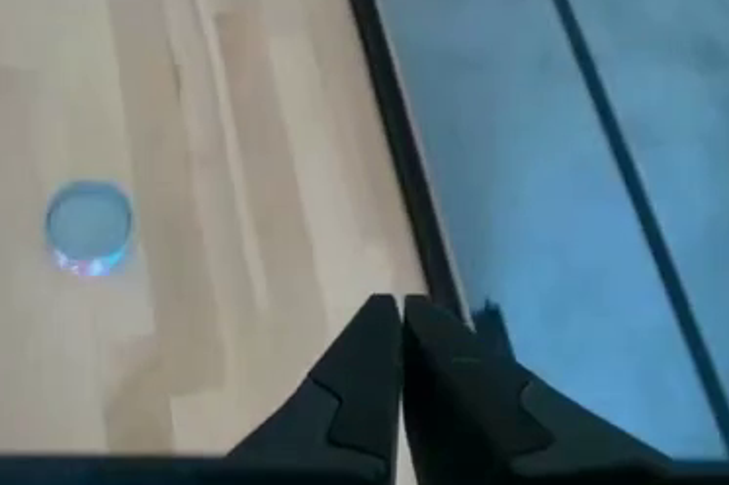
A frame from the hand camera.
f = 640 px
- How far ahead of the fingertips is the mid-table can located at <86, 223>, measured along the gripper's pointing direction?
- ~351 millimetres.
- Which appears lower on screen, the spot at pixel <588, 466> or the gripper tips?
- The spot at pixel <588, 466>.
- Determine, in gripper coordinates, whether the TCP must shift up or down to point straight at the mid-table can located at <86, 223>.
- Down.
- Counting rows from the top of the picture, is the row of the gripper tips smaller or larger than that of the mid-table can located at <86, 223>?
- Larger.
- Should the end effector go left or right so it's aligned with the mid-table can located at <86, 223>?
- Left.
